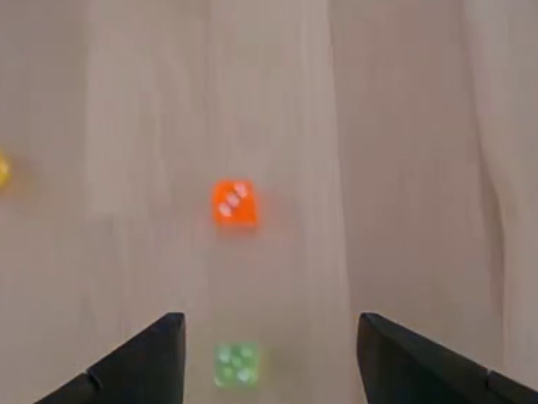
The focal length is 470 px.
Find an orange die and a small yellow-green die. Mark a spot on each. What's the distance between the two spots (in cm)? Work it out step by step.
Orange die: pixel (233, 194), depth ~ 15.7 cm
Small yellow-green die: pixel (233, 356), depth ~ 15.7 cm
Offset in the image plane ~ 5.5 cm
Depth offset = 15.7 - 15.7 = 0.0 cm
Distance = sqrt(offset in the image plane**2 + depth offset**2) = sqrt(5.5**2 + 0.0**2) = 5.5 cm
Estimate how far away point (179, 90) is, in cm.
17.6
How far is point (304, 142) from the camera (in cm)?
16.7
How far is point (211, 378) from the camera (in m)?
0.16
